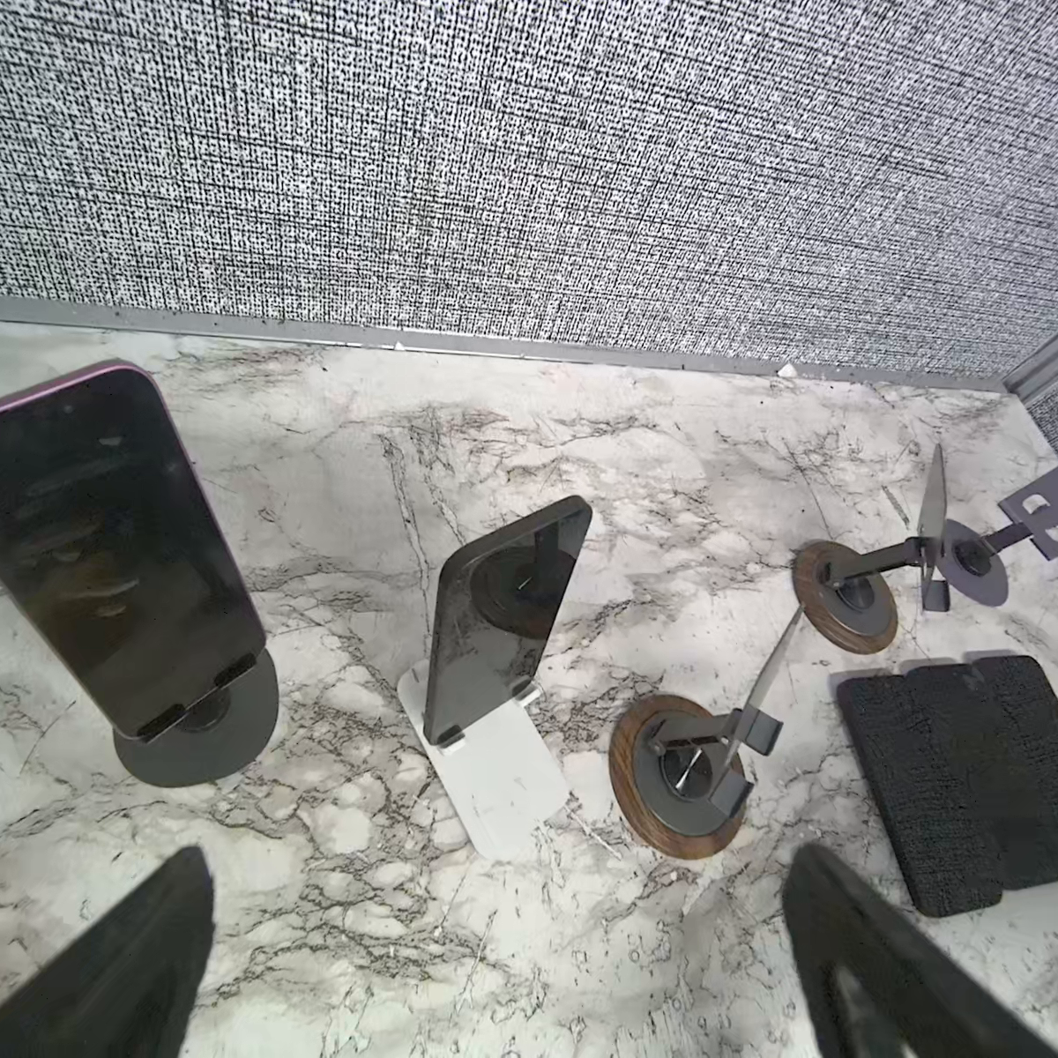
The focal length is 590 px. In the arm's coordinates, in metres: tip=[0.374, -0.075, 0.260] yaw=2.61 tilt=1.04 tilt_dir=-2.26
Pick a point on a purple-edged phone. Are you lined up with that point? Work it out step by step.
Purple-edged phone: at (91, 540)
Where the gripper would land if it went straight down: (364, 918)
Gap right in the image ≈ -0.120 m
Gap up in the image ≈ 0.108 m
Image right, in the arm's axes = (cos(yaw), sin(yaw)) = (cos(2.61), sin(2.61)) = (-0.862, 0.507)
Image up, in the arm's axes = (-sin(yaw), cos(yaw)) = (-0.507, -0.862)
Move = gap right · image right + gap up · image up = -0.120 · (-0.862, 0.507) + 0.108 · (-0.507, -0.862) = (0.049, -0.154) m
Goal = tip + move = (0.374, -0.075) + (0.049, -0.154) = (0.423, -0.229) m
Distance to move = √(0.049² + (-0.154)²) = 0.162 m
Lined up (within 0.02 m)? 0.162 ≥ 0.02, so no
